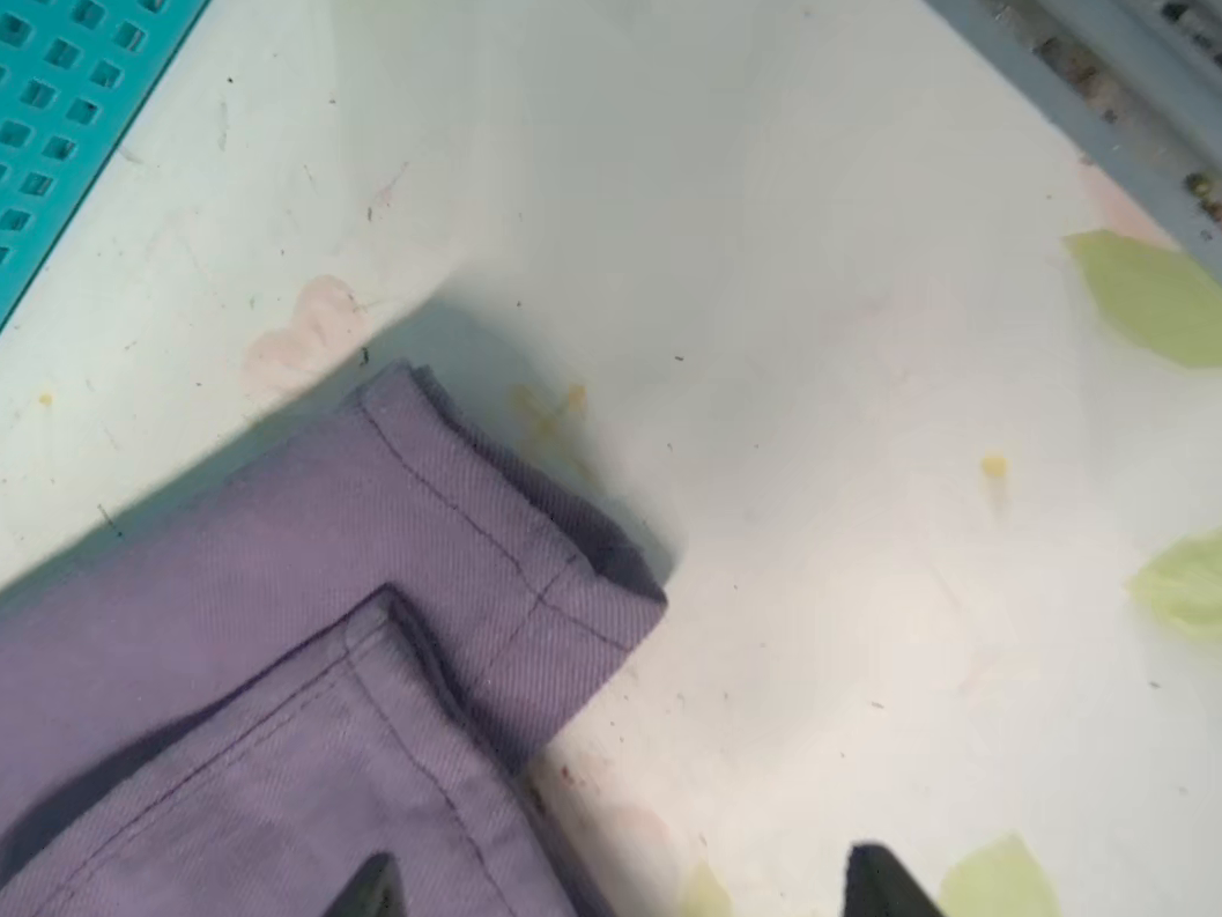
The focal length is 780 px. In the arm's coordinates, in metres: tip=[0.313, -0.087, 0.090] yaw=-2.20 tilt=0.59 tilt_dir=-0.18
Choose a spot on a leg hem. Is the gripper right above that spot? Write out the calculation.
Leg hem: at (447, 630)
Where the gripper would land: (706, 697)
Gap right in the image: about -0.061 m
Gap up in the image: about 0.011 m
Image right, in the arm's axes = (cos(yaw), sin(yaw)) = (cos(-2.20), sin(-2.20)) = (-0.589, -0.808)
Image up, in the arm's axes = (-sin(yaw), cos(yaw)) = (0.808, -0.589)
Move = gap right * image right + gap up * image up = -0.061 * (-0.589, -0.808) + 0.011 * (0.808, -0.589) = (0.045, 0.043) m
Goal = tip + move = (0.313, -0.087) + (0.045, 0.043) = (0.358, -0.044) m
Distance to move = sqrt(0.045^2 + 0.043^2) = 0.062 m
Lined up (within 0.02 m)? 0.062 >= 0.02, so no
